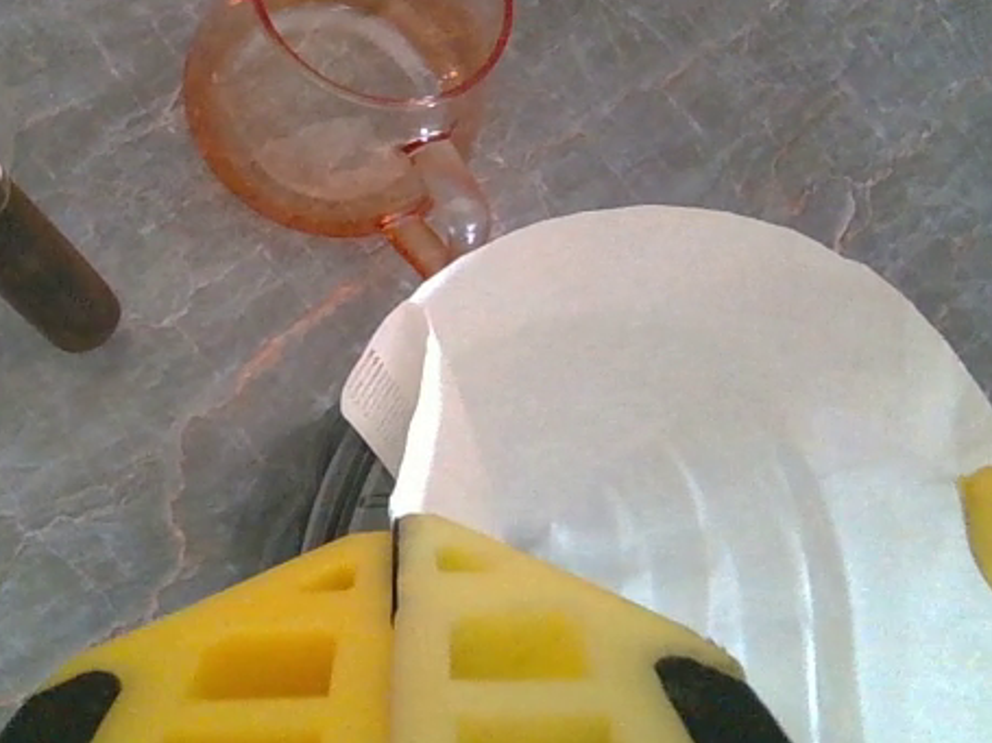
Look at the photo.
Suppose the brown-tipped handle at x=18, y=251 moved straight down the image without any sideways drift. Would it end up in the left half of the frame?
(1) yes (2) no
(1) yes
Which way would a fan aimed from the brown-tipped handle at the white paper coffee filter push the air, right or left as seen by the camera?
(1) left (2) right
(2) right
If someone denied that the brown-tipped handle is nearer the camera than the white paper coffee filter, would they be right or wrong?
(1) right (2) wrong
(1) right
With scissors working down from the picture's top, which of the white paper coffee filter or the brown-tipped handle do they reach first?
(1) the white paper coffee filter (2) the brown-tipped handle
(2) the brown-tipped handle
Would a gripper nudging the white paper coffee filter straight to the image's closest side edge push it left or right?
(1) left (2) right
(2) right
